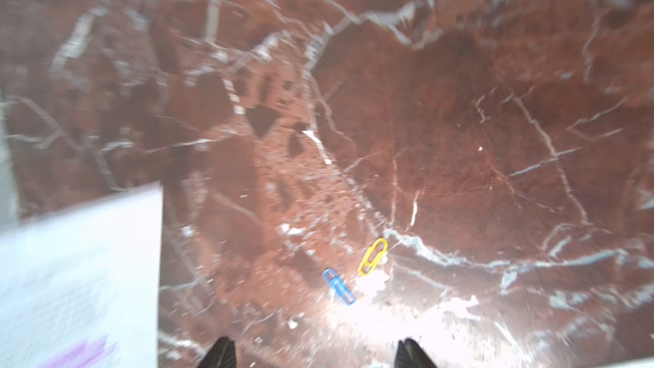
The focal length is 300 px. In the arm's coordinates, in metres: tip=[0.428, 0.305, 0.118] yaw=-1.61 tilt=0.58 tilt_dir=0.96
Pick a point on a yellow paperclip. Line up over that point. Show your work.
Yellow paperclip: at (372, 265)
Spot straight below the gripper: (398, 241)
Gap right in the image ≈ -0.015 m
Gap up in the image ≈ -0.019 m
Image right, in the arm's axes = (cos(yaw), sin(yaw)) = (cos(-1.61), sin(-1.61)) = (-0.039, -0.999)
Image up, in the arm's axes = (-sin(yaw), cos(yaw)) = (0.999, -0.039)
Move = gap right · image right + gap up · image up = -0.015 · (-0.039, -0.999) + (-0.019) · (0.999, -0.039) = (-0.018, 0.016) m
New position = tip + move = (0.428, 0.305) + (-0.018, 0.016) = (0.410, 0.321) m
Distance to move = √((-0.018)² + 0.016²) = 0.024 m
Lined up before moving (within 0.02 m)? 0.024 ≥ 0.02, so no
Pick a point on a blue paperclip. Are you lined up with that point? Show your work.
Blue paperclip: at (330, 274)
Spot straight below the gripper: (398, 241)
Gap right in the image ≈ -0.046 m
Gap up in the image ≈ -0.031 m
Image right, in the arm's axes = (cos(yaw), sin(yaw)) = (cos(-1.61), sin(-1.61)) = (-0.039, -0.999)
Image up, in the arm's axes = (-sin(yaw), cos(yaw)) = (0.999, -0.039)
Move = gap right · image right + gap up · image up = -0.046 · (-0.039, -0.999) + (-0.031) · (0.999, -0.039) = (-0.029, 0.047) m
New position = tip + move = (0.428, 0.305) + (-0.029, 0.047) = (0.399, 0.352) m
Distance to move = √((-0.029)² + 0.047²) = 0.055 m
Lined up (within 0.02 m)? 0.055 ≥ 0.02, so no
